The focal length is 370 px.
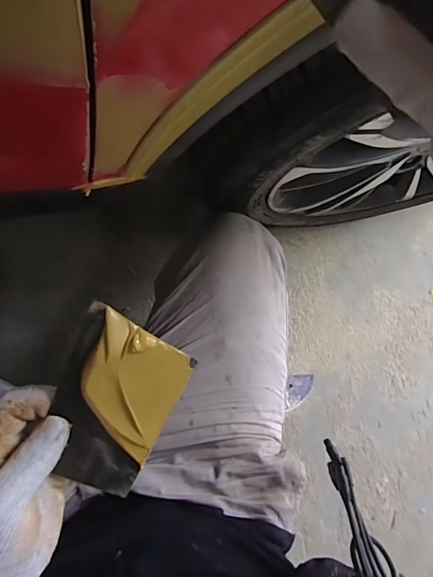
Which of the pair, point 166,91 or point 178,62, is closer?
point 178,62

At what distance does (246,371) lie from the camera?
1.468 ft

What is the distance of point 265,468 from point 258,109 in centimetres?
37.2

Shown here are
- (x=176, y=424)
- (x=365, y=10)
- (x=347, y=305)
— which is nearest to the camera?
(x=365, y=10)

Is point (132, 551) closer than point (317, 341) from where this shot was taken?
Yes

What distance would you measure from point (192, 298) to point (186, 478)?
0.688ft

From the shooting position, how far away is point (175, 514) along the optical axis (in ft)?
1.192

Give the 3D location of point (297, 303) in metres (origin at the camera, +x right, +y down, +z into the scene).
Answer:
(0.173, 0.031, 0.805)

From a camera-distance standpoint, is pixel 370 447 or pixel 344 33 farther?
pixel 370 447

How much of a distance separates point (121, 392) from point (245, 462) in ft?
0.821

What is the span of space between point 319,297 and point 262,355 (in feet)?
1.300

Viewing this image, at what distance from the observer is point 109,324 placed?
0.708ft

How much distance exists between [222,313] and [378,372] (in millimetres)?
528

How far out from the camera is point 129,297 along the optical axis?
0.730m

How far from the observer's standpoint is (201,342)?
452mm

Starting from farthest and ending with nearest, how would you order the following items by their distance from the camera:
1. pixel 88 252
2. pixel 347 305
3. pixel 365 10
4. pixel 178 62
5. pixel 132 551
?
pixel 347 305, pixel 88 252, pixel 132 551, pixel 178 62, pixel 365 10

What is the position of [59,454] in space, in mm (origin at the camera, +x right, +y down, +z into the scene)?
(-100, 106, 236)

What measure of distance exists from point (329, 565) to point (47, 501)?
27.6cm

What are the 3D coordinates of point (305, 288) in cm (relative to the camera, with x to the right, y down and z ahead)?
(18.9, -0.1, 80.9)

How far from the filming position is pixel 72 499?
0.383 meters

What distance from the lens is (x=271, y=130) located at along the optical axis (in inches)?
13.54

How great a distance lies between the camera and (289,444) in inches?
30.55

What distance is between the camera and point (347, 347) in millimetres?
821
